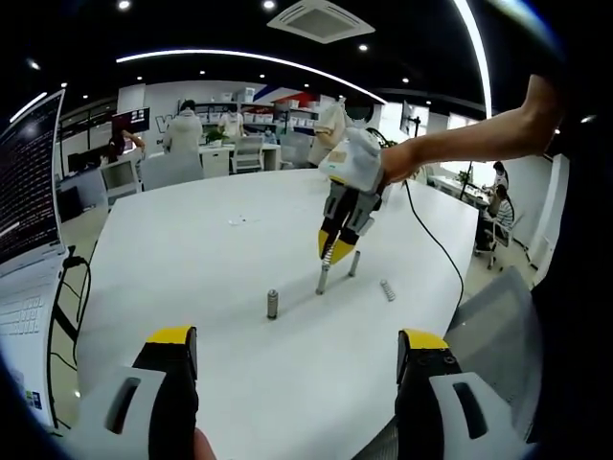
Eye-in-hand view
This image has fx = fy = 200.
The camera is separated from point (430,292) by 38 centimeters.
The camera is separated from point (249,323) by 29 centimeters.
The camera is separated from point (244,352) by 25 centimeters.
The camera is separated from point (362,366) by 24 centimeters.
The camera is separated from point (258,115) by 481 centimeters.
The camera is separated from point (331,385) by 21 centimeters.
